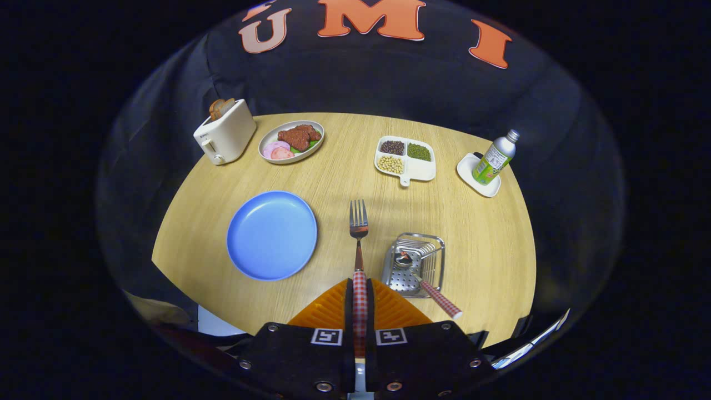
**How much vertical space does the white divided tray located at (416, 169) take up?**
18 millimetres

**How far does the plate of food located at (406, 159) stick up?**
19 millimetres

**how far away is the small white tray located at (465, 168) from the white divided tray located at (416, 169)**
148 millimetres

